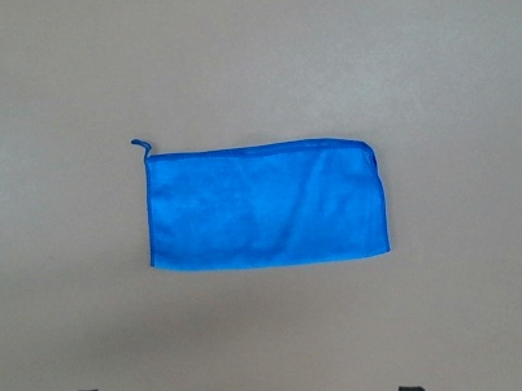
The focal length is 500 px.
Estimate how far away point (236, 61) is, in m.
0.608
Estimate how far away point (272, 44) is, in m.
0.605
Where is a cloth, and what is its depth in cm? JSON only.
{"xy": [299, 201], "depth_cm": 62.6}
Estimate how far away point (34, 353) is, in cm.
65.9
